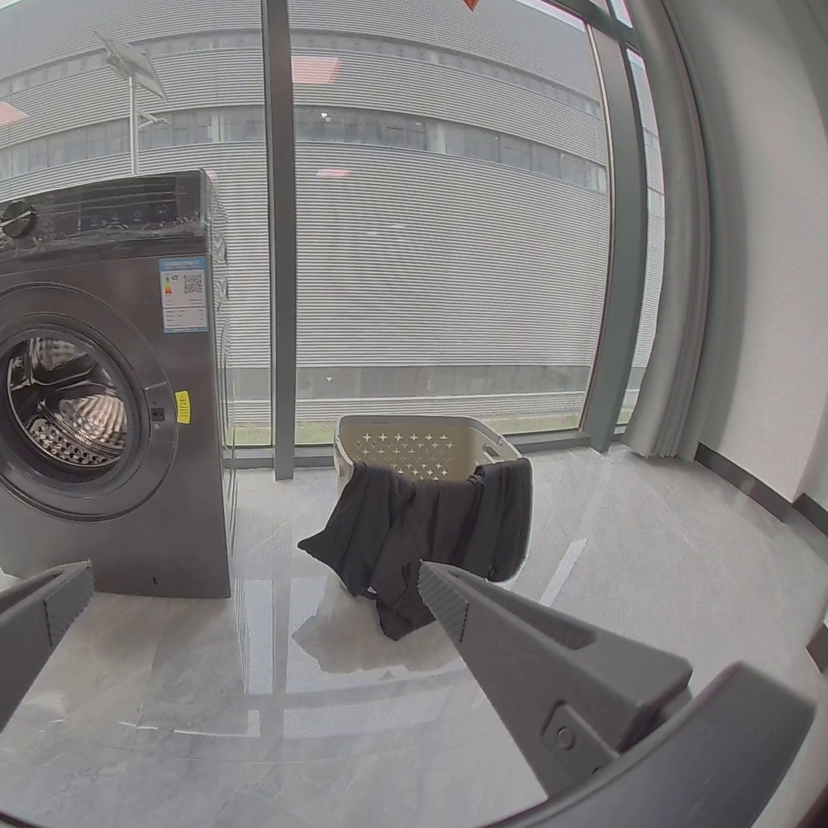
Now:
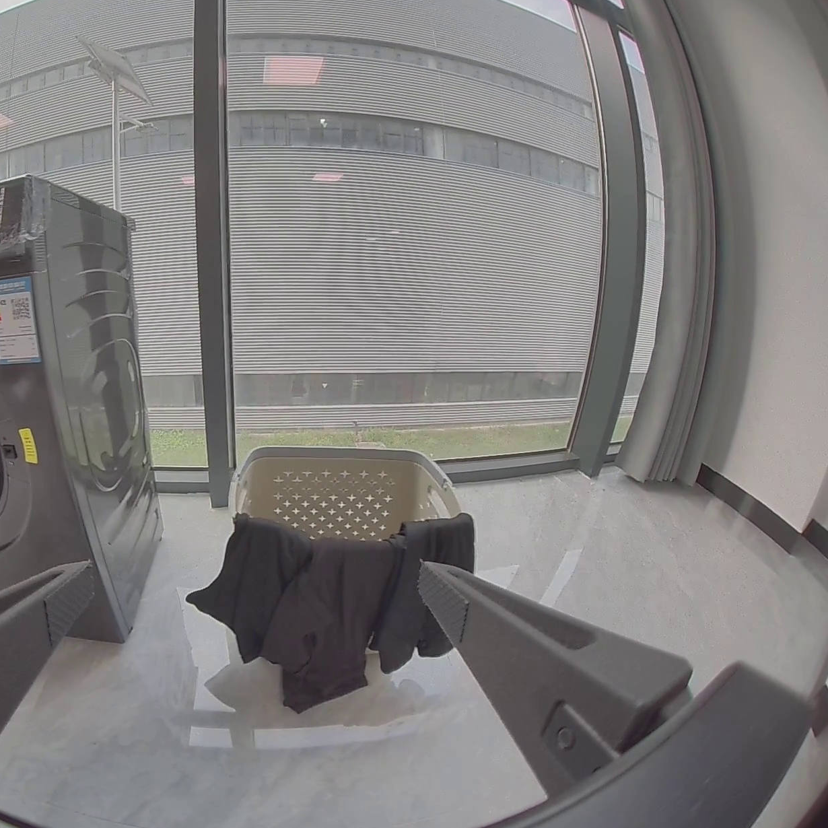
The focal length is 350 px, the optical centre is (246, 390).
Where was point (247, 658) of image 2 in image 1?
[352, 595]
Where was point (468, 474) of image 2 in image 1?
hidden
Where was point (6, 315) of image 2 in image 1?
[177, 289]
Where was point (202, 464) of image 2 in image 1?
[262, 442]
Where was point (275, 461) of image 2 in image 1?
[357, 426]
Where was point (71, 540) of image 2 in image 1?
[204, 497]
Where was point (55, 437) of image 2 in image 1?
[210, 399]
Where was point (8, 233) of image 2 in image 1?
[188, 217]
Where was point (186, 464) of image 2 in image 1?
[245, 443]
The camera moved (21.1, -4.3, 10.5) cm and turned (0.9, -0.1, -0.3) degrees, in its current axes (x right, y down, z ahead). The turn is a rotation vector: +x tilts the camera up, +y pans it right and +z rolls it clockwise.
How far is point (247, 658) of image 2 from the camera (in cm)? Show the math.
Match in image 1: (352, 595)
Lens distortion: too large to triangulate
Estimated depth ≈ 49.6 cm
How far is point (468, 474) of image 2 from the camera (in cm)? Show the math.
Match in image 1: hidden, so can't triangulate
Estimated depth ≈ 113.7 cm
